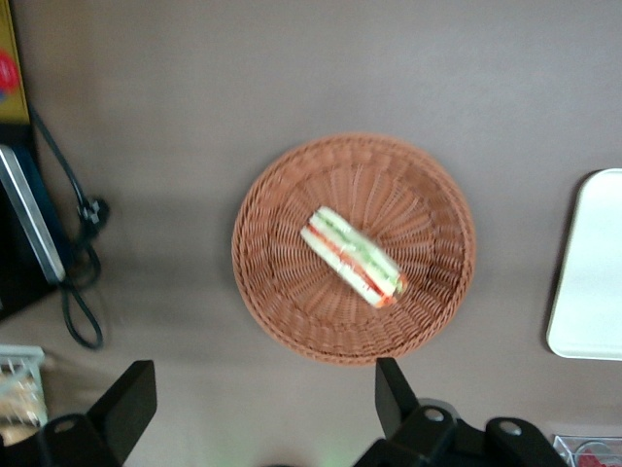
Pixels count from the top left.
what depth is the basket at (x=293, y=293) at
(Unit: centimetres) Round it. 51
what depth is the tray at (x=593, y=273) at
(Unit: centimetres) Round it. 51
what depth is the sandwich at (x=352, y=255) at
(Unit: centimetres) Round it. 42
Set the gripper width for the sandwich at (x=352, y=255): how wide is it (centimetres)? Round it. 5
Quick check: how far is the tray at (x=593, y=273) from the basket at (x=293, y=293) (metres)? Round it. 0.41
